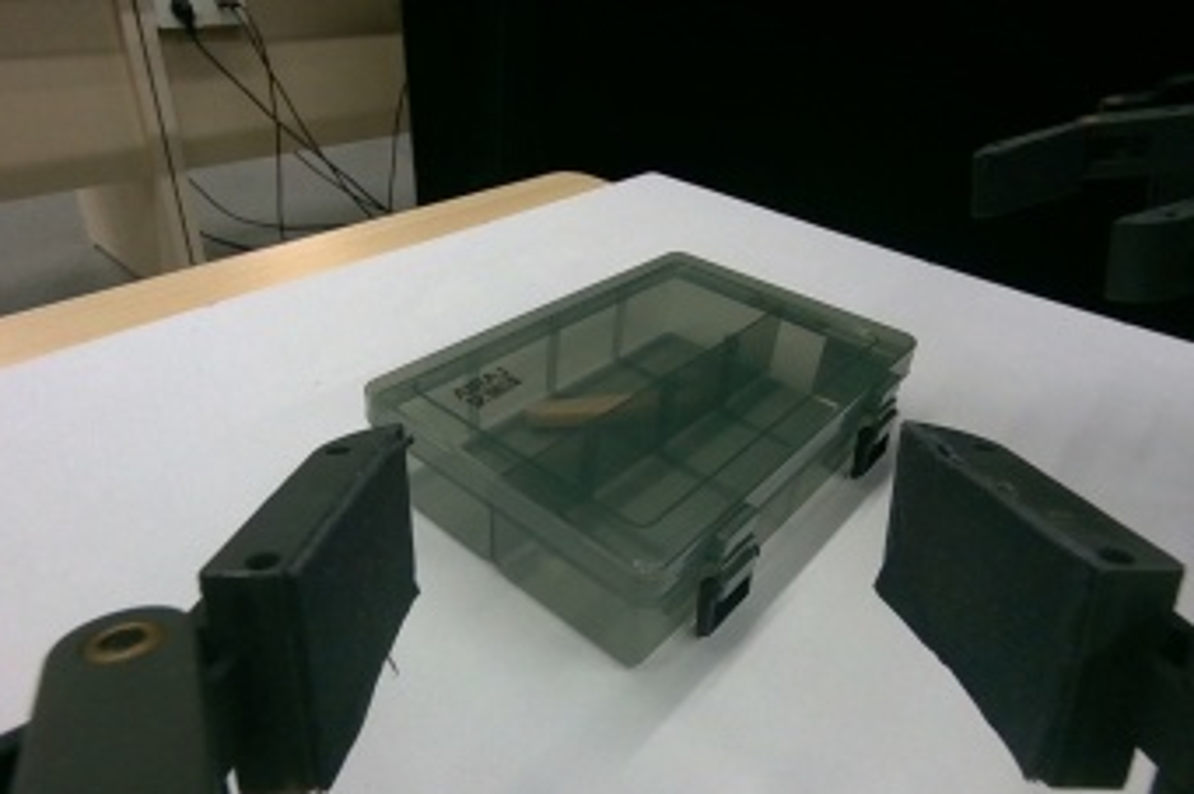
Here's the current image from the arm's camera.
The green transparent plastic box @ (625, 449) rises 4.4 cm from the table.
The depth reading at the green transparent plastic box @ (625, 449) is 30.4 cm.
